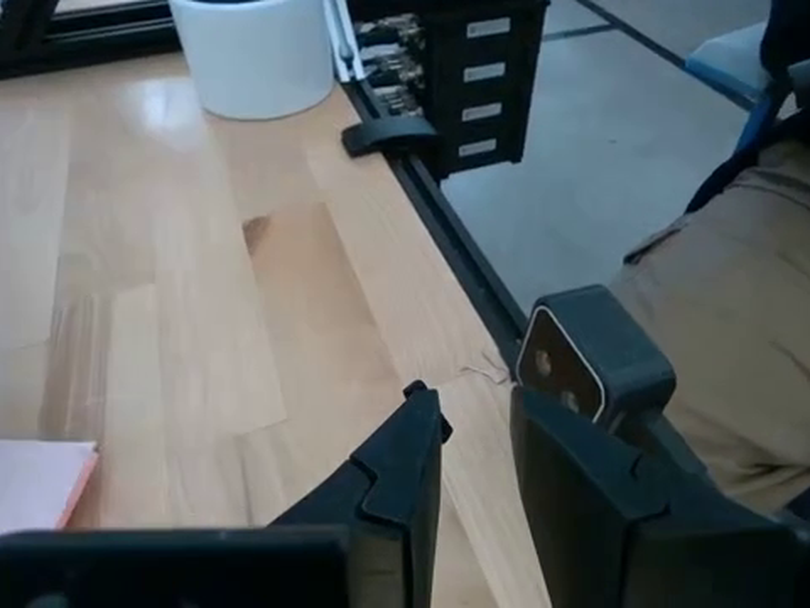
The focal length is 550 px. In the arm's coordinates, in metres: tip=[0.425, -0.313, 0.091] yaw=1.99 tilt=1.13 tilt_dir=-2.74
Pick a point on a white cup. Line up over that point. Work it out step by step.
White cup: pixel (255, 49)
Spot straight below the gripper: (447, 567)
Offset right in the image ≈ -0.111 m
Offset up in the image ≈ 0.291 m
Image right, in the arm's axes = (cos(yaw), sin(yaw)) = (cos(1.99), sin(1.99)) = (-0.407, 0.913)
Image up, in the arm's axes = (-sin(yaw), cos(yaw)) = (-0.913, -0.407)
Move = offset right * image right + offset up * image up = -0.111 * (-0.407, 0.913) + 0.291 * (-0.913, -0.407) = (-0.221, -0.220) m
New position = tip + move = (0.425, -0.313) + (-0.221, -0.220) = (0.204, -0.533) m
Length of the move = sqrt((-0.221)^2 + (-0.220)^2) = 0.312 m
Already lined up (within 0.02 m)? 0.312 >= 0.02, so no
